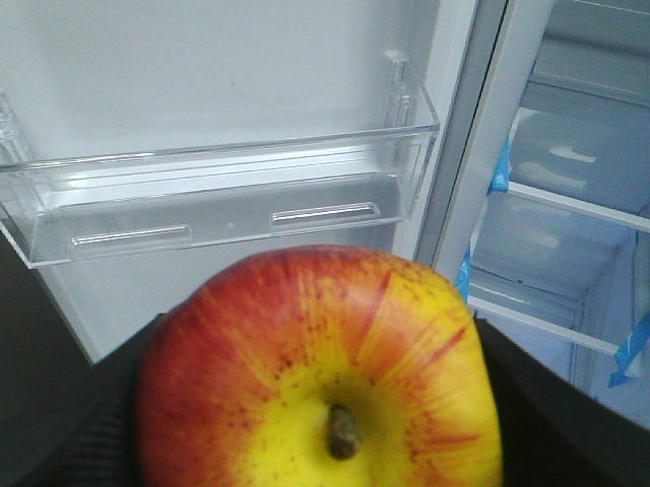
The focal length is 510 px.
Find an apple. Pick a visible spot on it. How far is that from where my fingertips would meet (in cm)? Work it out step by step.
Where the fingertips would meet: at (323, 356), depth ≈ 12.0 cm
Apple: at (317, 365), depth ≈ 8.5 cm
Forward = object depth − fingertip depth = 8.5 − 12.0 = -3.5 cm
Right of the fingertips ≈ -0.1 cm
Down from the fingertips ≈ -0.7 cm
Total distance = √(forward² + right² + down²) = √((-3.5)² + (-0.1)² + (-0.7)²) = 3.6 cm
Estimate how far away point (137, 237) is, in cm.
36.1
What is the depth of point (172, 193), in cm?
38.6
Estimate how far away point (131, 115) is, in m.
0.372
